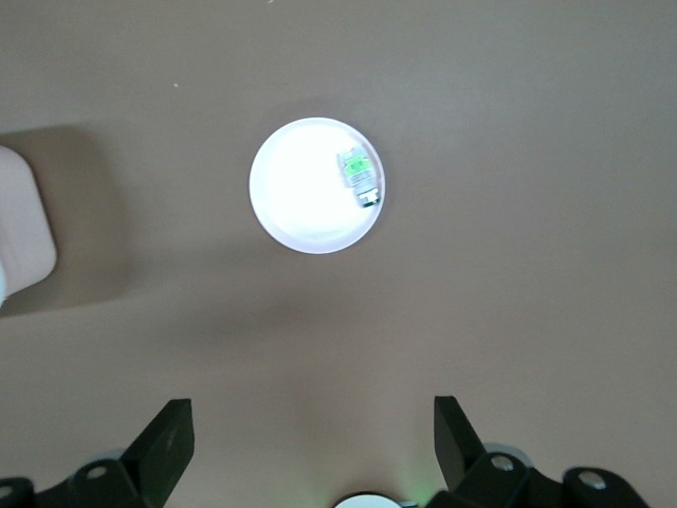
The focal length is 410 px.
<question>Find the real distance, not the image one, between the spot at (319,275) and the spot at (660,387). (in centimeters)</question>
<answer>55.8</answer>
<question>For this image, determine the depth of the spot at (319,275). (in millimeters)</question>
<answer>602</answer>
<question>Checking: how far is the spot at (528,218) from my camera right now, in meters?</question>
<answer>0.581</answer>
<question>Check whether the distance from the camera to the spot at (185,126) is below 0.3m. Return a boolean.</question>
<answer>false</answer>
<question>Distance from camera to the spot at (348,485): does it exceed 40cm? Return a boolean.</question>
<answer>true</answer>
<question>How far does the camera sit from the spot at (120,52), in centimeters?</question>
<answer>54.3</answer>
